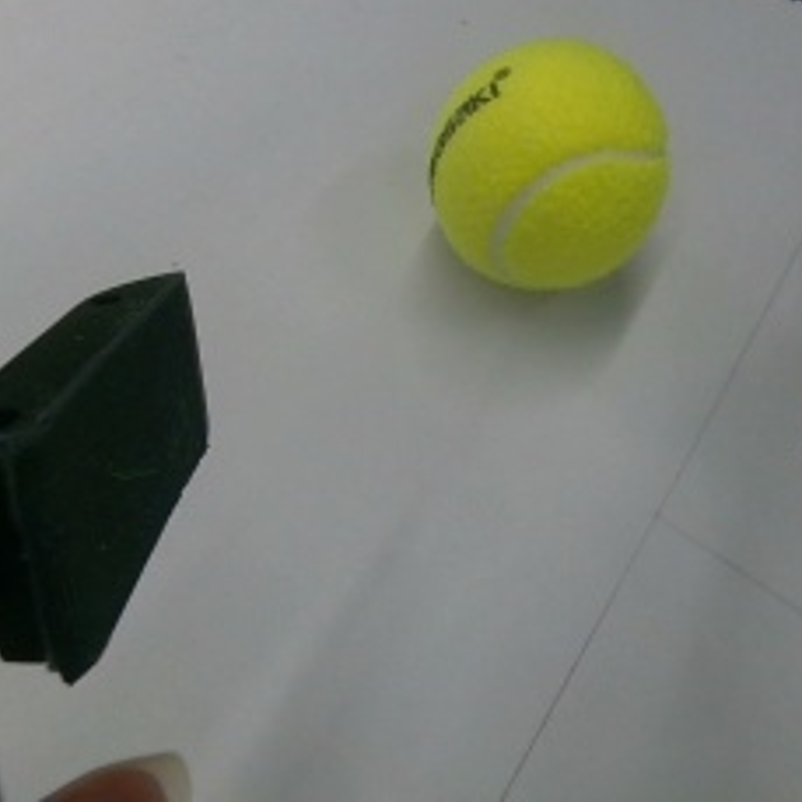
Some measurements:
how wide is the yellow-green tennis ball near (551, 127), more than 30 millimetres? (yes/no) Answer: Yes
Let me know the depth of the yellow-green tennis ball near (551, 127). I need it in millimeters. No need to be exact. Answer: Approx. 182 millimetres
